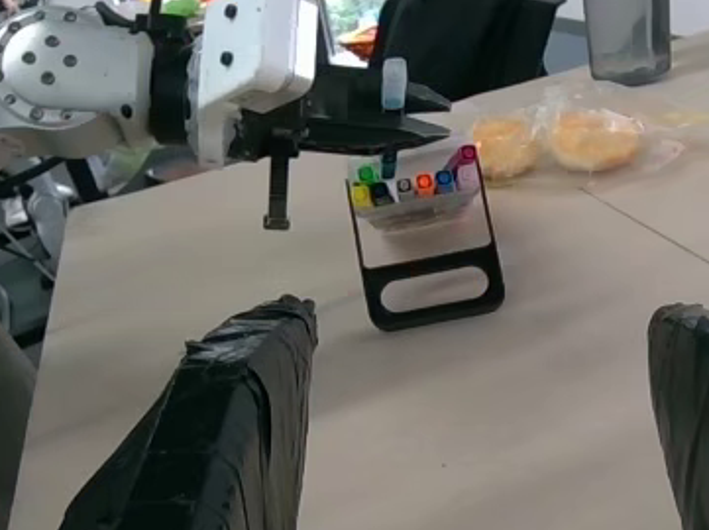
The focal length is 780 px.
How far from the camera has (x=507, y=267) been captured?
45.7 centimetres

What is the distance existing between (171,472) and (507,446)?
277 mm

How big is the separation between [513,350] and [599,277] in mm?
79

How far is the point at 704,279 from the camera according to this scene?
400 millimetres

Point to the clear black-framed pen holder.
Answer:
(421,236)

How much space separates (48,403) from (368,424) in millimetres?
197

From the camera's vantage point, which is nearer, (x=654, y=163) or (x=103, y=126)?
(x=103, y=126)

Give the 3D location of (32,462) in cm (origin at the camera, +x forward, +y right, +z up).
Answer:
(39.6, -16.0, -9.9)

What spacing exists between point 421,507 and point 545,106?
37.2 centimetres

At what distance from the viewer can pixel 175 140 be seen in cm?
34.4

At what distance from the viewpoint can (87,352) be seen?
486 millimetres

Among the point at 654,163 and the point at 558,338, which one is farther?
the point at 654,163

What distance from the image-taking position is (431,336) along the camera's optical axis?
1.345ft

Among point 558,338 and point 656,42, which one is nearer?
point 558,338

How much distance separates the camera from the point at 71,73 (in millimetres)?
326

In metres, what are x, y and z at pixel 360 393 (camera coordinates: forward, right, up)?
(0.381, 0.004, -0.063)

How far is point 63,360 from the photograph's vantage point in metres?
0.483

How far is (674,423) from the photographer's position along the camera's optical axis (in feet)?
0.293
